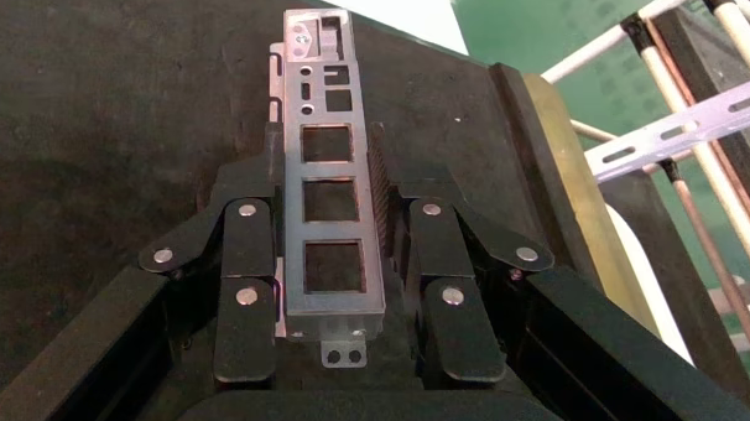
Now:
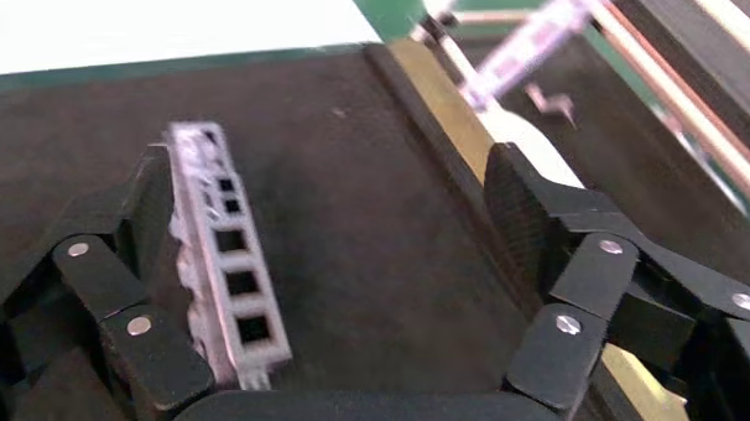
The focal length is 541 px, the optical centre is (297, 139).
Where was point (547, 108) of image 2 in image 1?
hidden
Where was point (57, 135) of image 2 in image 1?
[165, 4]
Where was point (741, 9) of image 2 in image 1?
out of view
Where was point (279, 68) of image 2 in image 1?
[407, 48]
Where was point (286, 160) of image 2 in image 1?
[394, 141]
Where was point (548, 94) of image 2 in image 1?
hidden
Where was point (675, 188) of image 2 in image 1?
[707, 369]
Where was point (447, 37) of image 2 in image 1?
hidden
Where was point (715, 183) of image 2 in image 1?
out of view
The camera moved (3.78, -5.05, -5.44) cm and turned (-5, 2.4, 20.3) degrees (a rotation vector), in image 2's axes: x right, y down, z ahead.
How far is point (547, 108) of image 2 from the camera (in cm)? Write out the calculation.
Match in image 1: hidden, so can't triangulate
Depth by eye ≈ 121.8 cm
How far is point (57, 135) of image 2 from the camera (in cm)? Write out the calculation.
Match in image 1: (165, 4)
Lens distortion: small
Corrected for the turn = (165, 4) rotated by (5, -2.4, -20.3) degrees = (89, 12)
Parallax in y = 12 − 135 = -123 px
Pixels from centre = 12 − 139 = -127 px
Depth = (focal length × move down − pixels from centre × move ahead) / parallax = (541 × (-5.05) − (-127) × (-5.44)) / (-123) = (-2732.05 − 690.88) / (-123) = -3422.93 / (-123) = 27.8 cm
